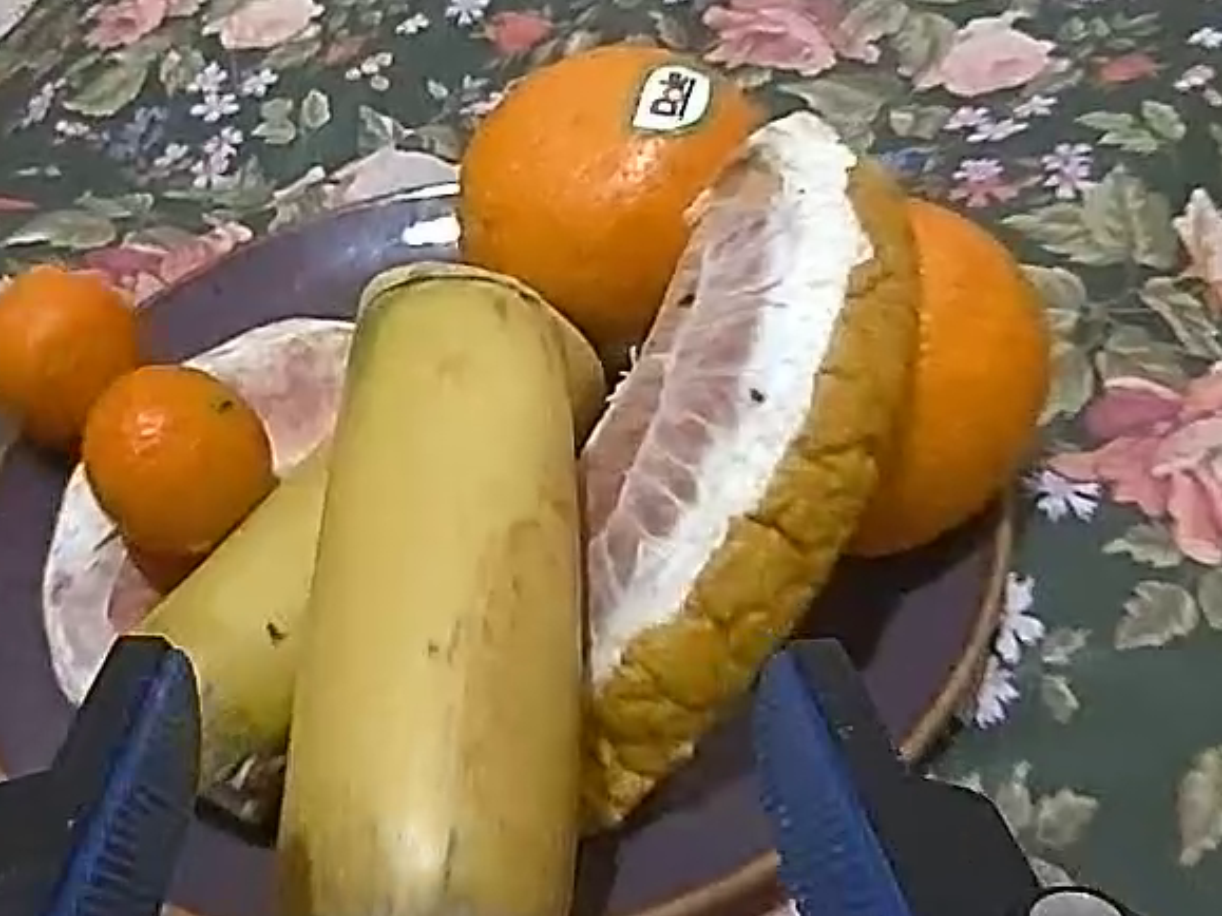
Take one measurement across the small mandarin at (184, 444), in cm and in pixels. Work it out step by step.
Real size ≈ 3.0 cm
Edges: (110, 519), (235, 394)
Apparent size = √((235 - 110)² + (519 - 394)²) = 177 px
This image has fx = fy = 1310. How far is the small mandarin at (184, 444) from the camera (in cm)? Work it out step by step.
Distance = focal length · real size / apparent size = 1310 · 3.0 / 177 = 22.2 cm
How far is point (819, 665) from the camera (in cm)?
10.9
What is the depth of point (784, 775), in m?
0.10
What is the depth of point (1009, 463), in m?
0.20
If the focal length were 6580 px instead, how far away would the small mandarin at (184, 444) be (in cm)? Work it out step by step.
Distance = focal length · real size / apparent size = 6580 · 3.0 / 177 = 111.5 cm
